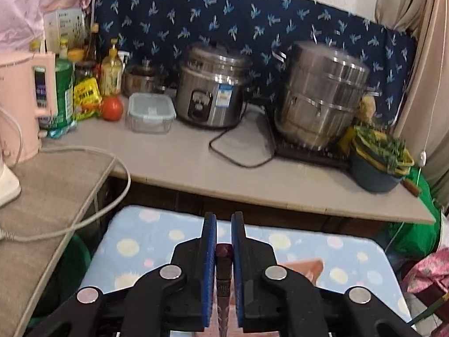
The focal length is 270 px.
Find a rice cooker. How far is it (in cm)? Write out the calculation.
Location: (212, 92)
Endpoints: (205, 128), (218, 48)
Apparent size = √((218 − 205)² + (128 − 48)²) = 81 px
Physical size ≈ 26.9 cm
Distance = focal length × physical size ÷ apparent size = 270 × 26.9 ÷ 81 = 89.7 cm
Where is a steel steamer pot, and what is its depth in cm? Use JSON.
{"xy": [324, 97], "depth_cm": 76.4}
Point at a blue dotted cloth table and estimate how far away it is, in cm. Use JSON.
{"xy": [152, 238], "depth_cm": 53.3}
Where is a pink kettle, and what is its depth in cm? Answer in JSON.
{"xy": [18, 105], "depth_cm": 46.8}
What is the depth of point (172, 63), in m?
1.124
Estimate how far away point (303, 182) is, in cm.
77.9
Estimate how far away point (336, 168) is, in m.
0.897
